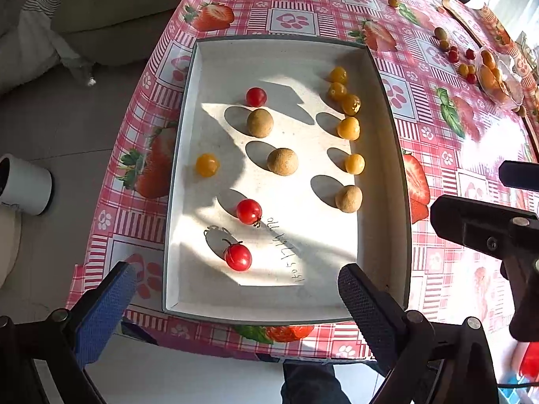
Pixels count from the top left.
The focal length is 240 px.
If the red tomato at (x=247, y=210) were spun around to face directly away from the white cylinder at (x=26, y=187), which side of the picture would it be facing, right or left?
A) right B) left
A
Assuming they are the same real size, which would fill less of this camera's frame, the white cylinder at (x=26, y=187) or the red tomato at (x=247, y=210)?
A) the white cylinder B) the red tomato
A
If the camera may only move in a straight line, which of the red tomato at (x=247, y=210) or the white cylinder at (x=26, y=187) is the longer trip to bump?
A) the red tomato B) the white cylinder
B
To slide the red tomato at (x=247, y=210) away from the white cylinder at (x=26, y=187), which way do I push it, left or right, from the camera's view?
A) right B) left
A
